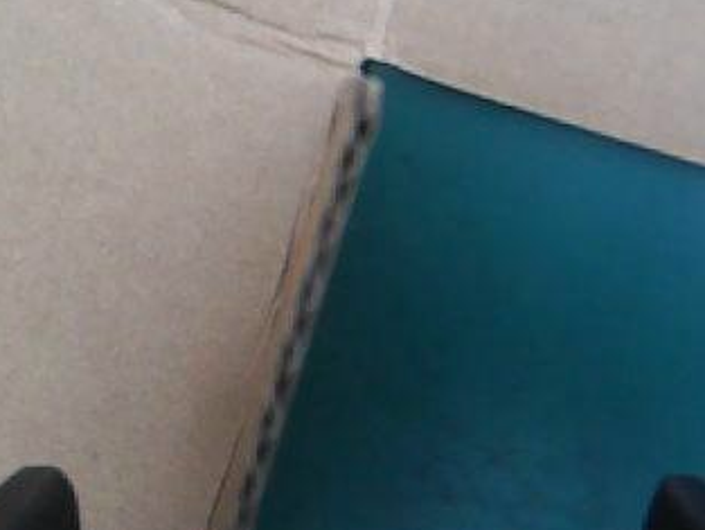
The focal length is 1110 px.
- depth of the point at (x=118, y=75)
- 16.1 cm.
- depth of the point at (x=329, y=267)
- 15.9 cm.
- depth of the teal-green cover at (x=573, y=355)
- 15.3 cm.
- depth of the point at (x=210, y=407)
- 16.8 cm.
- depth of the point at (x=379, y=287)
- 15.8 cm.
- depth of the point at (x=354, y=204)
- 15.7 cm.
